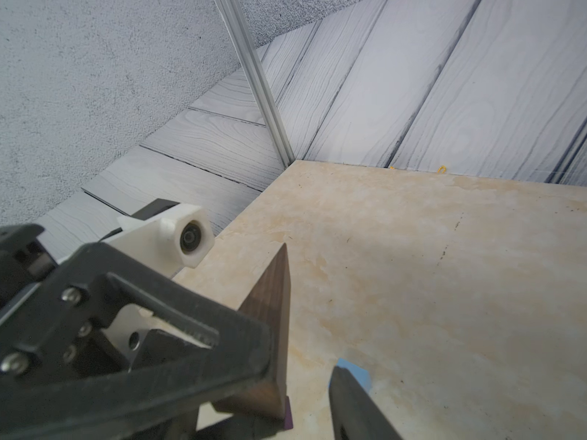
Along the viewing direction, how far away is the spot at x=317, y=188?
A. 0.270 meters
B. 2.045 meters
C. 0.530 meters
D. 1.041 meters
C. 0.530 meters
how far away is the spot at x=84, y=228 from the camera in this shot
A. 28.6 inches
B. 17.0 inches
B. 17.0 inches
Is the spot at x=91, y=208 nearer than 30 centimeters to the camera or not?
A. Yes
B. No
B. No
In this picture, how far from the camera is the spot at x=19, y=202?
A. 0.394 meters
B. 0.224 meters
A. 0.394 meters
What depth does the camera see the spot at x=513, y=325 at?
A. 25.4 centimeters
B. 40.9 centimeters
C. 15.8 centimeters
A. 25.4 centimeters
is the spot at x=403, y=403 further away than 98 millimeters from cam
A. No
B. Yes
B. Yes
